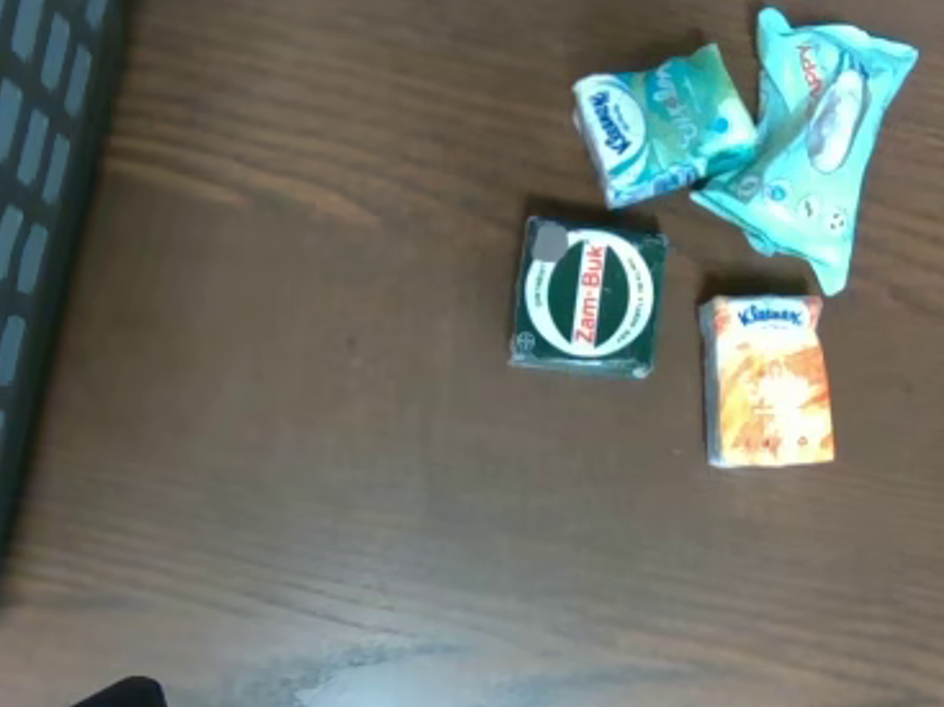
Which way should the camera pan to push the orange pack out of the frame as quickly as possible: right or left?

Left

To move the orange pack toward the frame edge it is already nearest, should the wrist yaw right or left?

Left

